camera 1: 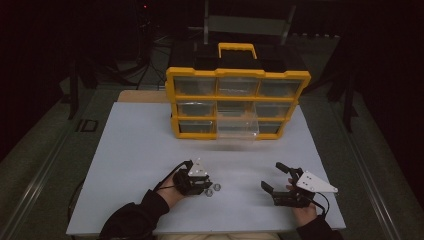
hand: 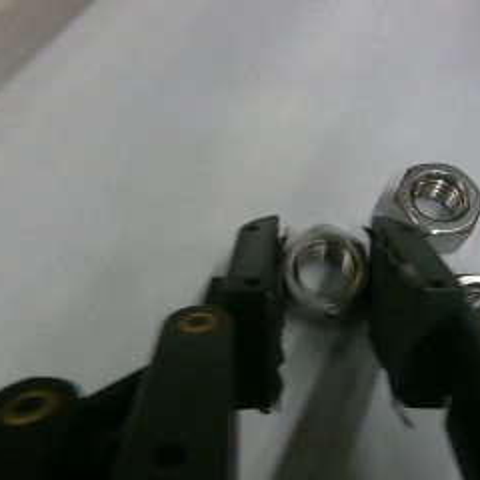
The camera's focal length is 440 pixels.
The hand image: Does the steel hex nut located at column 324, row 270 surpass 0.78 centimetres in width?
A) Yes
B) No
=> A)
